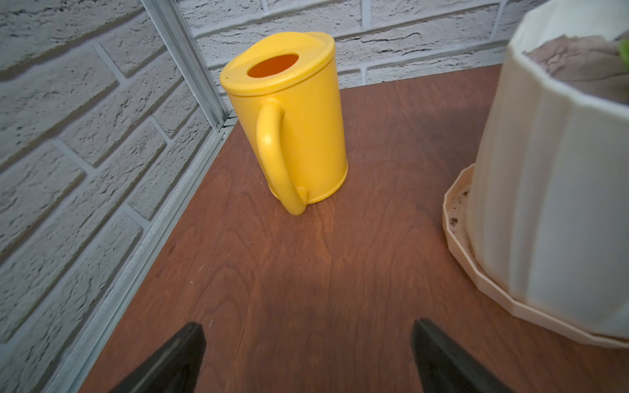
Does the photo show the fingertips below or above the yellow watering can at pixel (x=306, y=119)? Below.
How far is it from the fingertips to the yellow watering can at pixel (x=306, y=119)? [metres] Around 0.134 metres.
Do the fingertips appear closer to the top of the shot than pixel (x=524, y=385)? Yes.
